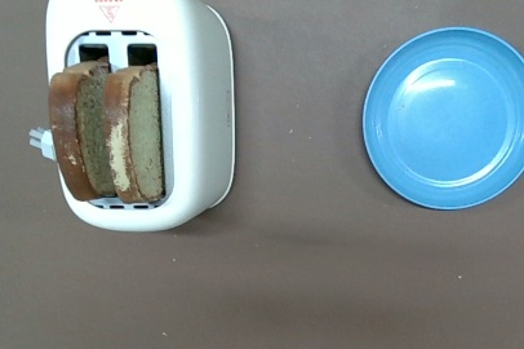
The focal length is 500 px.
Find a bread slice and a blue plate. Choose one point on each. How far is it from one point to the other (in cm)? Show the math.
Bread slice: at (129, 96), depth ≈ 36.8 cm
Blue plate: at (454, 100), depth ≈ 56.3 cm
Difference across the image ≈ 29.8 cm
Depth difference = 56.3 - 36.8 = 19.5 cm
Distance = sqrt(difference across the image^2 + depth difference^2) = sqrt(29.8^2 + 19.5^2) = 35.6 cm
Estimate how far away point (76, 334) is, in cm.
64.7
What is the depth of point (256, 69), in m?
0.57
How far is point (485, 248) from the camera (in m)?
0.61
